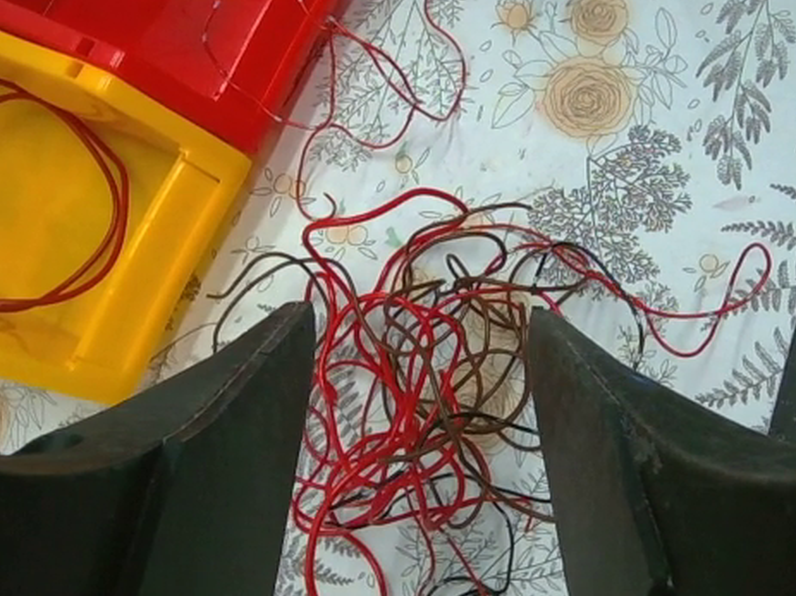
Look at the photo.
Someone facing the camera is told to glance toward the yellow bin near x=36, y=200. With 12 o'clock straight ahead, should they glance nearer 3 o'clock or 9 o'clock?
3 o'clock
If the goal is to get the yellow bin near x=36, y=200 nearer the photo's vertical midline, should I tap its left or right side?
left
